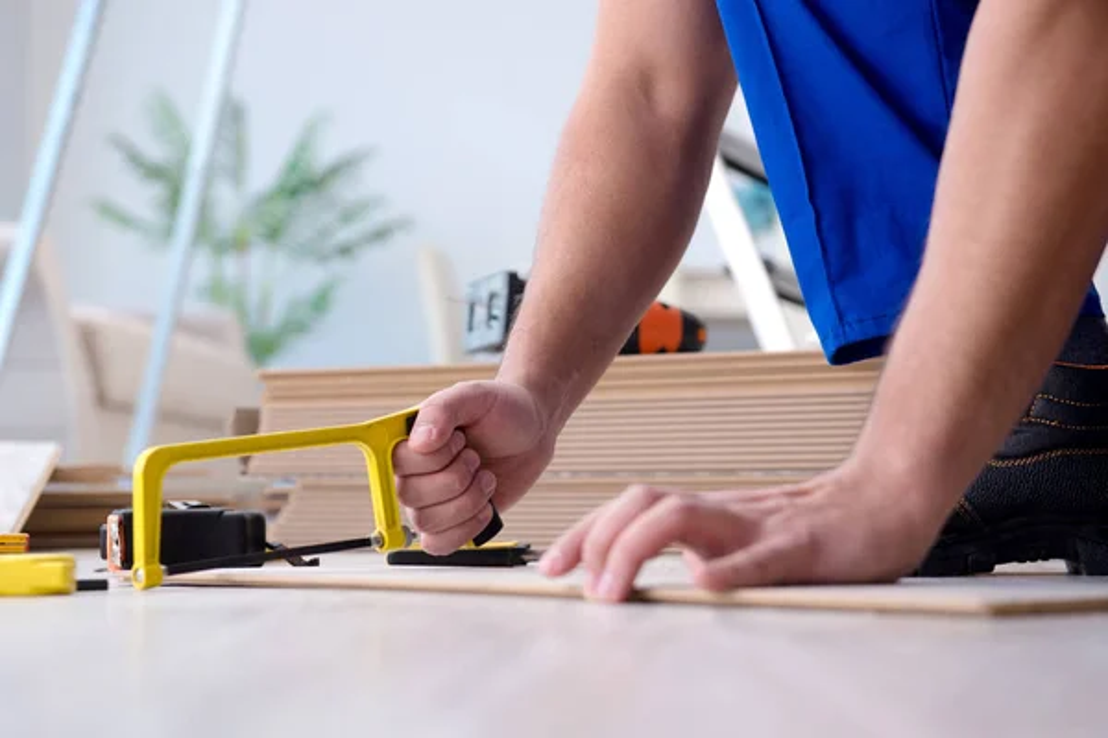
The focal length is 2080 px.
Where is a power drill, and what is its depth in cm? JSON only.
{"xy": [508, 297], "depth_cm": 173.7}
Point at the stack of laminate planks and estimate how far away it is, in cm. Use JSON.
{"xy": [599, 436], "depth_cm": 167.3}
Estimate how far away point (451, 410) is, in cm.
116.5
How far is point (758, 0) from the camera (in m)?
1.305
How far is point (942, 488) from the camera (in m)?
1.001
